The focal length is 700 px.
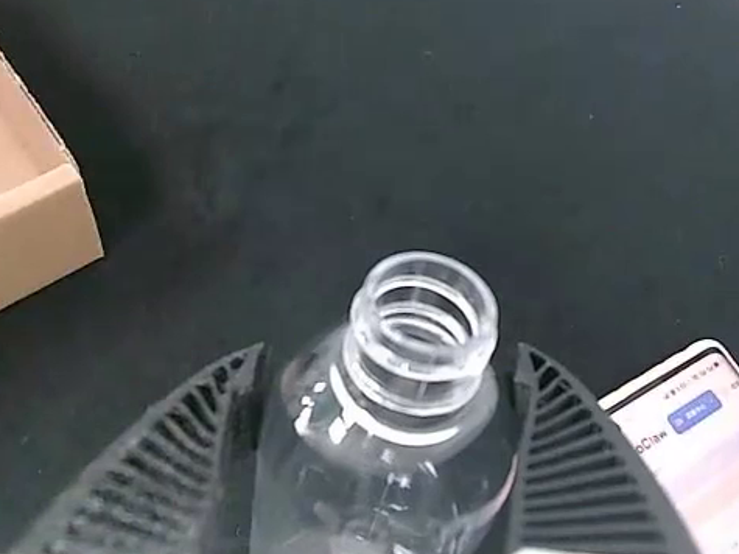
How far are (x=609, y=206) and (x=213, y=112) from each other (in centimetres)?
16.2

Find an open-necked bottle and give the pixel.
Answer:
(406,413)

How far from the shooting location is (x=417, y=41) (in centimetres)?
30.3

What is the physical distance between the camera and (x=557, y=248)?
27.5 cm

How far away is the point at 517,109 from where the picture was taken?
29.7cm

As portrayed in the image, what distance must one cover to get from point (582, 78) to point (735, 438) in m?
0.157

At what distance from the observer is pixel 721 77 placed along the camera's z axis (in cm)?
32.1

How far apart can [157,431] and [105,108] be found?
0.201 m

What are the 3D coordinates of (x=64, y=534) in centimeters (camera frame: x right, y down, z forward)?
(-3.6, 3.1, 8.6)

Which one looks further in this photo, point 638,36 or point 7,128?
point 638,36

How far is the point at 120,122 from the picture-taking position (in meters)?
0.268

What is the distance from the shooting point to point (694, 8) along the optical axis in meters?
0.336

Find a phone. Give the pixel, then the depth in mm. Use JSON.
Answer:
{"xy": [738, 476], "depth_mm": 250}

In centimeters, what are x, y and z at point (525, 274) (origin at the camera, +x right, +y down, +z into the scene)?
(5.9, -0.1, 26.8)

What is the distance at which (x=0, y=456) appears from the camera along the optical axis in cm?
21.9

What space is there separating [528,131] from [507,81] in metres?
0.026

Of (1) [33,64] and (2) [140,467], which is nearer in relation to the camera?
(2) [140,467]

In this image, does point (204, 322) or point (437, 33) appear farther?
point (437, 33)

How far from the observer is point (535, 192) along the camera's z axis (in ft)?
0.928
